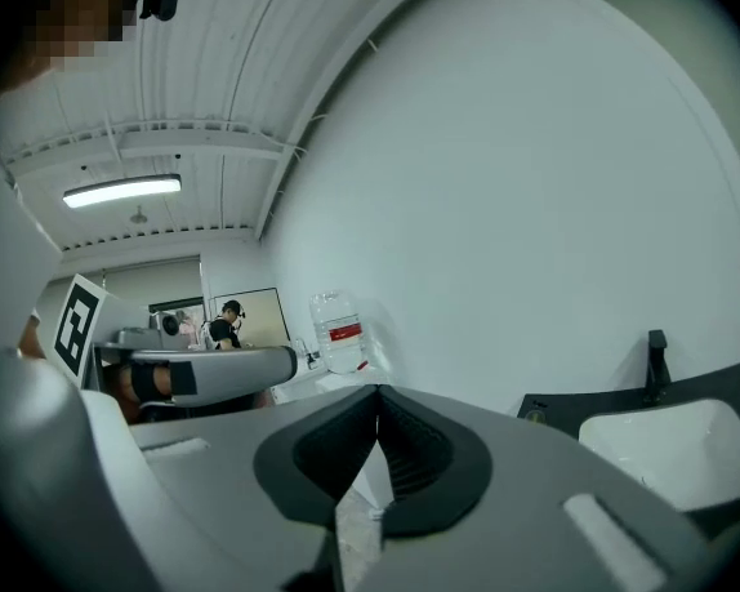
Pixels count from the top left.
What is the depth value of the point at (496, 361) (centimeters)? 61.8 centimeters.
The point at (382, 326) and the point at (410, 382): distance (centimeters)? 34.2 centimeters
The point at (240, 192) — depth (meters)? Approximately 2.158 meters.
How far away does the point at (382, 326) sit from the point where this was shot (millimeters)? Estimated at 1094 millimeters.
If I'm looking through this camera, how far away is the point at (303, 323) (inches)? 86.0 inches, roughly.
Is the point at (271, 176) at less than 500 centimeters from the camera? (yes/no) Yes
